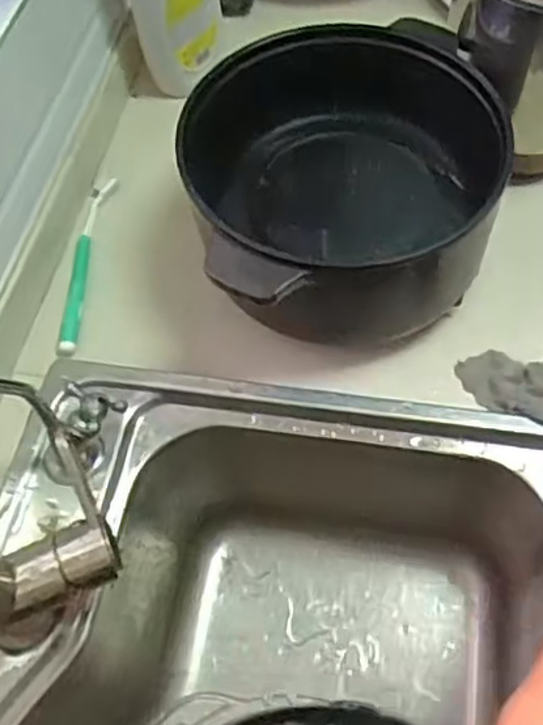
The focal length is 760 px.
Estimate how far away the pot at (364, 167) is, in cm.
60.6
